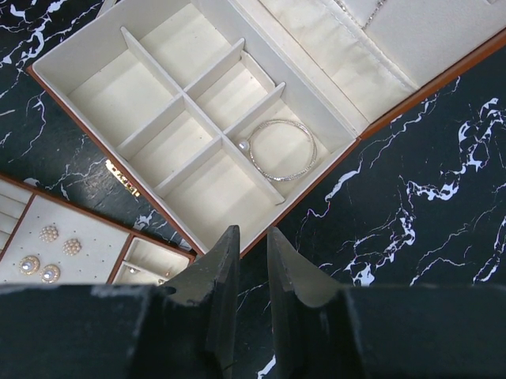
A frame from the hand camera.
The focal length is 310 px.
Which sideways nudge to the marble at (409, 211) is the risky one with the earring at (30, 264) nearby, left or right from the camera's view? left
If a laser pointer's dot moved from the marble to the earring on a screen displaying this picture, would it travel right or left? left
